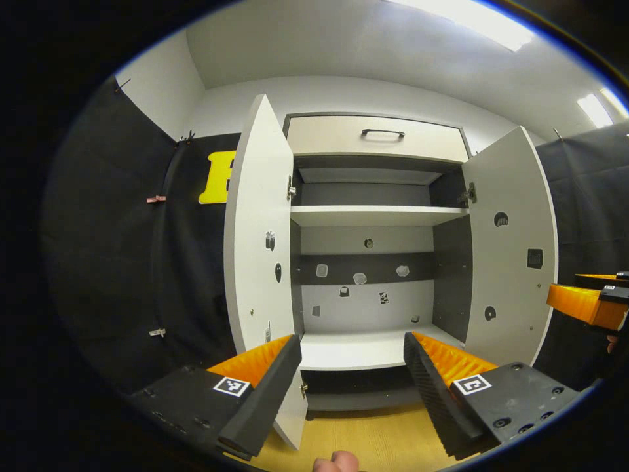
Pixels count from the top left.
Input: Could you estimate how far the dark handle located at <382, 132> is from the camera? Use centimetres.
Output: 47.8 centimetres
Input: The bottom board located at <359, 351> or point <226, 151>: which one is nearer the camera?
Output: The bottom board located at <359, 351>
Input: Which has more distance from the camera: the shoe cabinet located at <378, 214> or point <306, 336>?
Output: Point <306, 336>
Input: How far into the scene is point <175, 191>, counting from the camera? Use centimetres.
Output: 85.9 centimetres
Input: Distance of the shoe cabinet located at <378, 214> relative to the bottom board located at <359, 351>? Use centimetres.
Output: 45.2 centimetres
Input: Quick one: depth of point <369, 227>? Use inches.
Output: 28.4 inches
